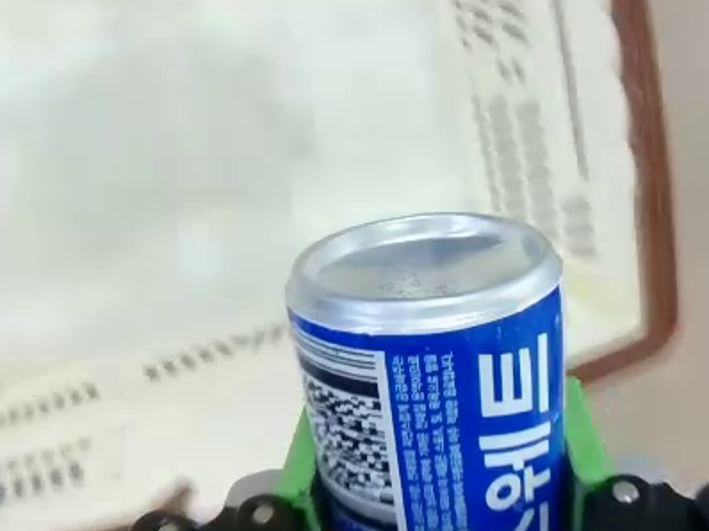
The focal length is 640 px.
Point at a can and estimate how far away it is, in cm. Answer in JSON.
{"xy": [428, 334], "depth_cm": 9.7}
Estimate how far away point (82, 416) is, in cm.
31.7
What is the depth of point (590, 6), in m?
0.253
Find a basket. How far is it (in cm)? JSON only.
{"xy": [150, 54], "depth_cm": 36.2}
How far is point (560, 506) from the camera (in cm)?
11.7
